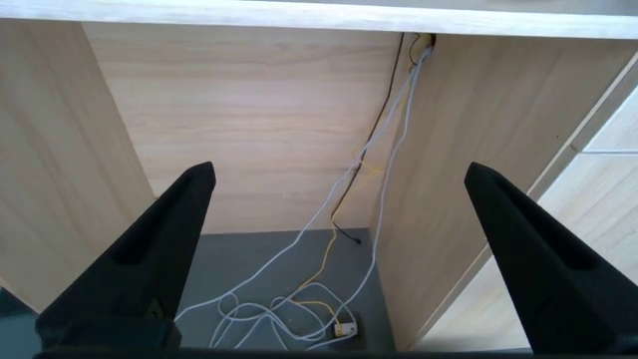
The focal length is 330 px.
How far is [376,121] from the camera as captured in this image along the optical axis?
929 mm

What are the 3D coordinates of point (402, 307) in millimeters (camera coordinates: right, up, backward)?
(231, -338, -955)

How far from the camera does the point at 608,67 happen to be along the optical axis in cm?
35.4

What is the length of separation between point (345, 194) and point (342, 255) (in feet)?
0.731

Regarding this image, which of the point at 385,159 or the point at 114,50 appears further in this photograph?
the point at 385,159

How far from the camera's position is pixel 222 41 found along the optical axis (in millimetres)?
743

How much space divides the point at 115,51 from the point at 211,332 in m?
0.799

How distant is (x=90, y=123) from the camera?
726mm

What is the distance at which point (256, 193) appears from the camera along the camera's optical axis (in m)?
1.102

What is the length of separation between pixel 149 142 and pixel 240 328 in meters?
0.608

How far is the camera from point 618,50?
13.58 inches

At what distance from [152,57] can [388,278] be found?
0.889 m

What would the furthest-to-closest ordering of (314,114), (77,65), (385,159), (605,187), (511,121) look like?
(385,159), (314,114), (77,65), (511,121), (605,187)

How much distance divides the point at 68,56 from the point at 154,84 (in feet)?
0.564

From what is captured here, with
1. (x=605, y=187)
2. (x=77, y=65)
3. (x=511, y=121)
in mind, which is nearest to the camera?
(x=605, y=187)

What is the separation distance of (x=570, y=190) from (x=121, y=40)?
34.01 inches

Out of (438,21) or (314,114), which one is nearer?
(438,21)

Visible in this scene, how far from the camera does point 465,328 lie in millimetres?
799

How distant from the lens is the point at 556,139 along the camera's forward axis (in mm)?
419

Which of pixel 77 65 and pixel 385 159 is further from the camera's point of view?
pixel 385 159

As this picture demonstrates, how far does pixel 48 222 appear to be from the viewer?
611 millimetres

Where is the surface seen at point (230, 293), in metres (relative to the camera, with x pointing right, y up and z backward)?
(-0.289, -0.343, -1.091)

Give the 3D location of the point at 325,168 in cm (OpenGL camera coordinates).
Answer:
(1.6, 6.0, -104.1)
